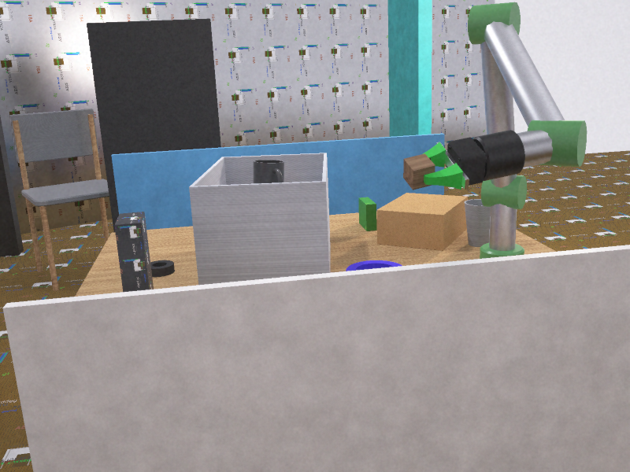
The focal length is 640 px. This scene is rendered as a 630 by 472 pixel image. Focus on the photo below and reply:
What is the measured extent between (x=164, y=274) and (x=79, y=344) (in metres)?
0.46

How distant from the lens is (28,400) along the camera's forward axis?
3.131 feet

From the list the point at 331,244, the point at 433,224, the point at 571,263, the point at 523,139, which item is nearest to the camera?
the point at 523,139

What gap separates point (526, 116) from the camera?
3.364 feet

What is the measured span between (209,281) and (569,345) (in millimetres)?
672

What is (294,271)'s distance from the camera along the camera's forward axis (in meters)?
1.25

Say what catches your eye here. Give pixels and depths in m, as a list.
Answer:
- box (133, 252): 1.096 m
- block (417, 170): 0.935 m

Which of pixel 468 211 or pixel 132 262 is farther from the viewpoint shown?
pixel 468 211

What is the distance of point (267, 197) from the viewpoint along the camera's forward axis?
1.22 m

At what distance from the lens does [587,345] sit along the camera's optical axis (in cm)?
108.7

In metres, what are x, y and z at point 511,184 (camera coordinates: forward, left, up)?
(1.305, -0.401, 0.105)

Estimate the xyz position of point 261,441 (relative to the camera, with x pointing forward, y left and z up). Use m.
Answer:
(1.035, 0.086, -0.334)

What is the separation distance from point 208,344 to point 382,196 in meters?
1.26

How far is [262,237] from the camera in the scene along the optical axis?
4.056 feet

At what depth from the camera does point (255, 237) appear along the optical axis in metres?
1.24

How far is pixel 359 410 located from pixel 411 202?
68.4 centimetres

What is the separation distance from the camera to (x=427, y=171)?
0.94 metres

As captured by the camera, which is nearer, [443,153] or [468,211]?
[443,153]
